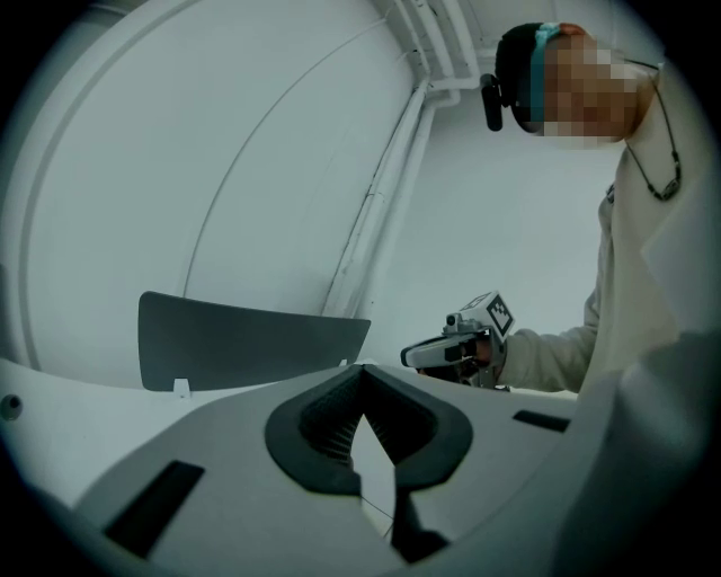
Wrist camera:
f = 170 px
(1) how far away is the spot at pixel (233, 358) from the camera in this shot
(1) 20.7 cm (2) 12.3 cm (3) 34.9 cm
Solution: (3)
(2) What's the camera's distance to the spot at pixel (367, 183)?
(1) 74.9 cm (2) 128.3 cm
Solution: (1)
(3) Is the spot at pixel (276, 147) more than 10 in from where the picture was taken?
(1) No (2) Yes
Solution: (2)
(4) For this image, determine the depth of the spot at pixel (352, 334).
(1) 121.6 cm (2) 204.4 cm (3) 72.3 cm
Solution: (3)
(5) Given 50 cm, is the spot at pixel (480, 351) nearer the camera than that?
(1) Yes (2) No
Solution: (1)
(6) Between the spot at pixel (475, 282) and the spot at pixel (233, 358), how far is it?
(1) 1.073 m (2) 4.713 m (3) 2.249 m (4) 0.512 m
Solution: (1)
